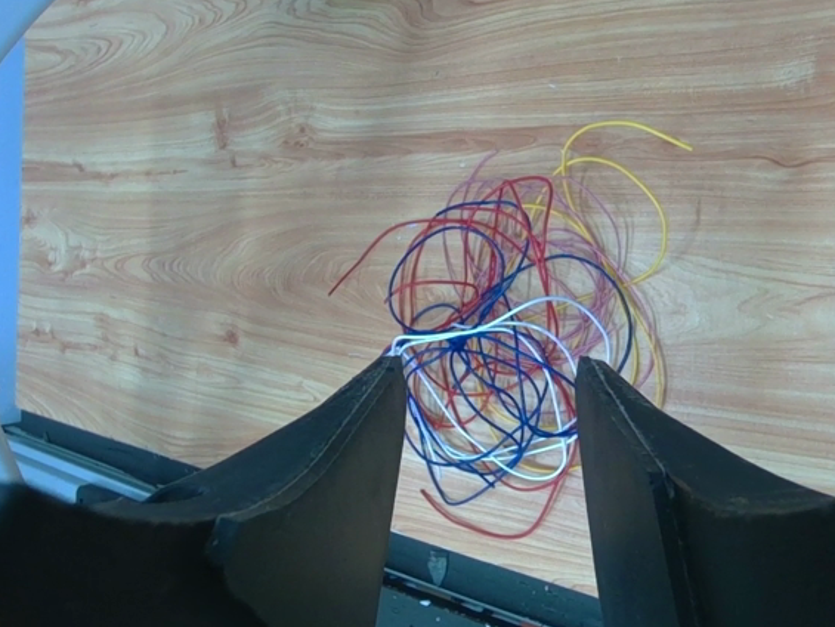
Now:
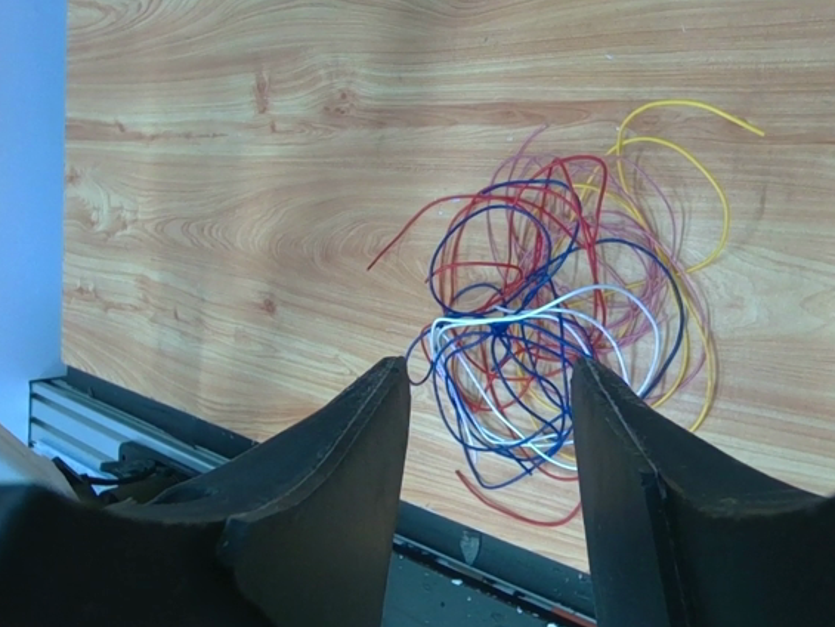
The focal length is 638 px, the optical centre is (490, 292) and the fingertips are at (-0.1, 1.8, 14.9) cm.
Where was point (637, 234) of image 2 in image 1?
[585, 249]
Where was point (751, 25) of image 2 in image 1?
[679, 54]
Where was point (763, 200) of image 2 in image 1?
[698, 212]
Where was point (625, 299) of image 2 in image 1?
[577, 311]
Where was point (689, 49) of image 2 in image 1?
[624, 77]
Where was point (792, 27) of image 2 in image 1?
[715, 54]
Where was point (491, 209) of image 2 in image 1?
[446, 230]
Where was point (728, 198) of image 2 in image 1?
[666, 211]
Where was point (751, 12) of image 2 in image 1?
[678, 42]
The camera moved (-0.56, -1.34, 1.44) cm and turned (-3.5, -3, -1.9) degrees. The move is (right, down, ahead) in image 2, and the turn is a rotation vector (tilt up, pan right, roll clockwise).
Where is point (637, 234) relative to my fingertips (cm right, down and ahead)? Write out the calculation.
In image 1: (585, 249)
Lens distortion: small
With the camera's turn undone = (585, 249) rotated by (3.5, 3, 1.9) degrees = (622, 213)
Disparity in y = 213 - 234 = -21 px
Pixels from centre = 213 - 292 = -79 px
Depth = (focal length × move down - pixels from centre × move ahead) / disparity = (638 × (-1.34) - (-79) × 1.44) / (-21) = (-854.92 - (-113.76)) / (-21) = -741.16 / (-21) = 35.3 cm
Right of the camera = (x - centre x) × depth / focal length = (637 - 490) × 35.3 / 638 = 8.1 cm
Down from the camera = (y - centre y) × depth / focal length = (234 - 292) × 35.3 / 638 = -3.2 cm
From the fingertips = (right, down, depth) - fingertips = (8.1, -3.2, 35.3) - (-0.1, 1.8, 14.9) = (8.2, -5.0, 20.4) cm
Between the fingers? no
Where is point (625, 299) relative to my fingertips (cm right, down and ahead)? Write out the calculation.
In image 1: (577, 311)
Lens distortion: small
With the camera's turn undone = (577, 311) rotated by (3.5, 3, 1.9) degrees = (611, 275)
Disparity in y = 275 - 299 = -24 px
Pixels from centre = 275 - 292 = -17 px
Depth = (focal length × move down - pixels from centre × move ahead) / disparity = (638 × (-1.34) - (-17) × 1.44) / (-24) = (-854.92 - (-24.48)) / (-24) = -830.44 / (-24) = 34.6 cm
Right of the camera = (x - centre x) × depth / focal length = (625 - 490) × 34.6 / 638 = 7.3 cm
Down from the camera = (y - centre y) × depth / focal length = (299 - 292) × 34.6 / 638 = 0.4 cm
From the fingertips = (right, down, depth) - fingertips = (7.3, 0.4, 34.6) - (-0.1, 1.8, 14.9) = (7.4, -1.4, 19.7) cm
Between the fingers? no
